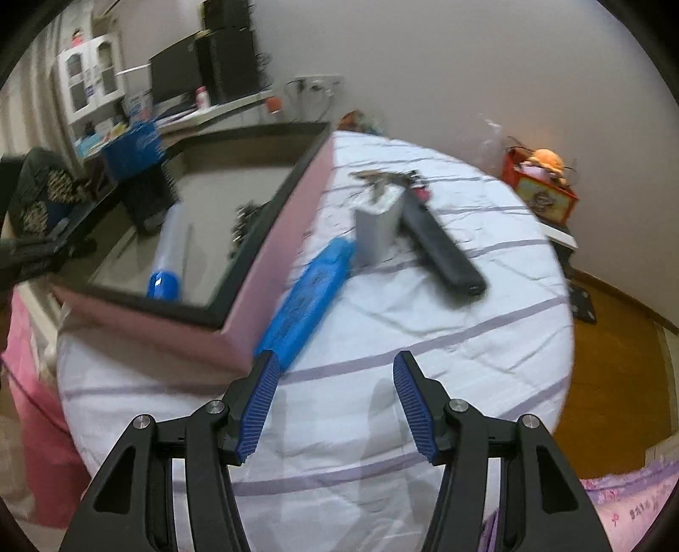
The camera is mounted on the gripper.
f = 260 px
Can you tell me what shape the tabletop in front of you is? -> The tabletop is rounded, with a curved edge.
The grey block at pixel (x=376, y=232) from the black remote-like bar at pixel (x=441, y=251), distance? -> 5.1 cm.
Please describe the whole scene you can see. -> My two gripper fingers are in front of a table covered with a white striped cloth, in what looks like a room in a home. On it are an open box with pink sides and a black rim, a long blue object, a pale upright block and a long black object. Behind the table are a desk with a screen, a pale wall and a container of colourful toy-like things.
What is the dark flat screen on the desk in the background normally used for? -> Showing a computer's display.
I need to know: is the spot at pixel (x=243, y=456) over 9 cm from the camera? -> No.
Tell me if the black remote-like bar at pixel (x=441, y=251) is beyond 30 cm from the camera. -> No.
